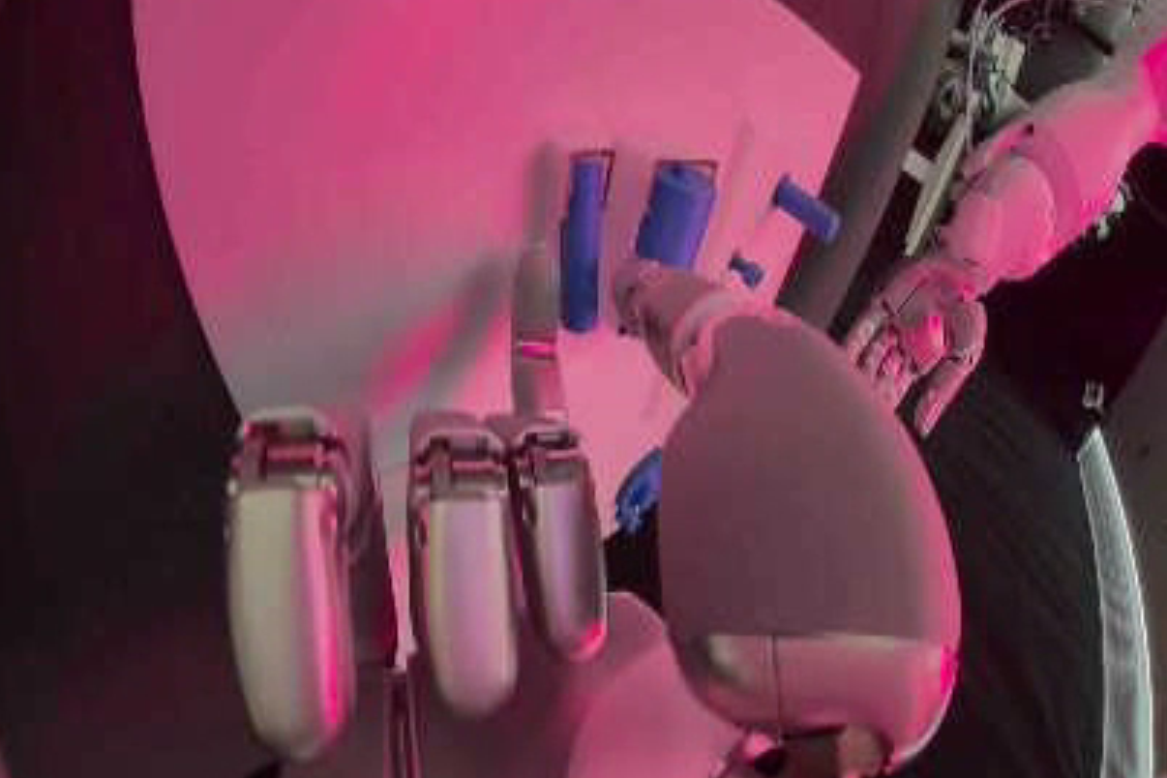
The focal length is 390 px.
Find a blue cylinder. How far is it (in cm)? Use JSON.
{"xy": [680, 198], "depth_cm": 14.2}
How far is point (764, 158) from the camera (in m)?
0.222
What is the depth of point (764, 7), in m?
0.153
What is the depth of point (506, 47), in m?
0.097
